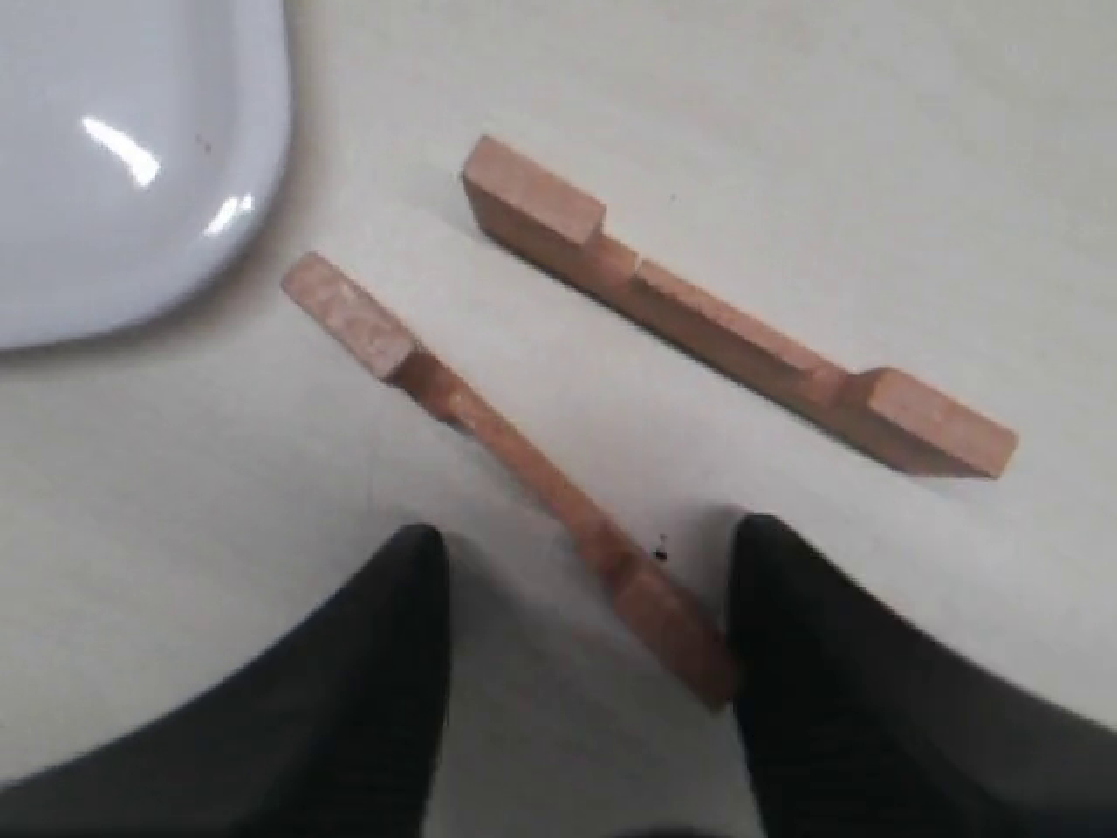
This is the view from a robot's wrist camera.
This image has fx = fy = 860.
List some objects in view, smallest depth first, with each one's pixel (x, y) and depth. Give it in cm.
1. brown wooden block: [897, 419]; 10.4 cm
2. brown wooden block: [664, 615]; 11.4 cm
3. white plate: [143, 144]; 13.2 cm

